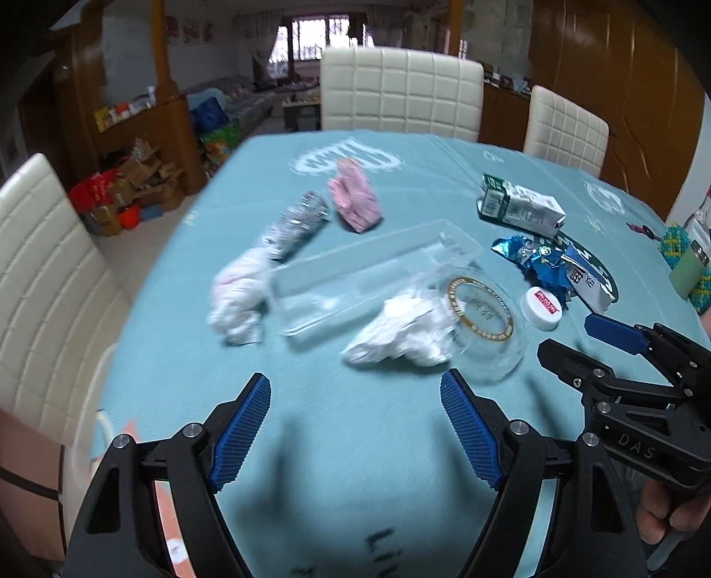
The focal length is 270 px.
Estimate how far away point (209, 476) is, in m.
0.055
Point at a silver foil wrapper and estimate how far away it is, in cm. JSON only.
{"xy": [296, 225], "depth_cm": 22.3}
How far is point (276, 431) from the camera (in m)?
0.138
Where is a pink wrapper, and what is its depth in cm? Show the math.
Location: (356, 202)
Endpoints: (334, 203), (371, 187)
Apparent span = √((371 - 334)² + (203 - 187)²) = 40 px
Actual span ≈ 3.7 cm
Depth = focal length · actual span / apparent span = 270 · 3.7 / 40 = 25.0 cm
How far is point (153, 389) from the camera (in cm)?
14.6
